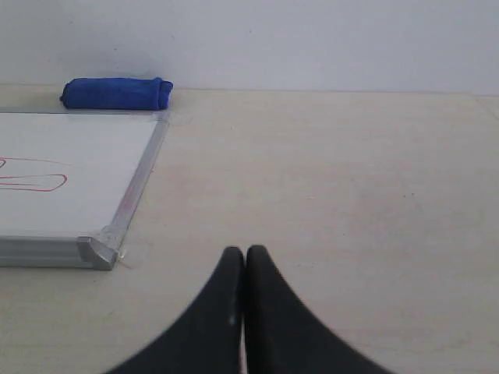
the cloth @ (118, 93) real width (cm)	5.0
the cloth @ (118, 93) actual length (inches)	6.3
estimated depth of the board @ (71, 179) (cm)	44.1
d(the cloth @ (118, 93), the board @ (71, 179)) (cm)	18.6
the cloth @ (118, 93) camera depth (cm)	57.8
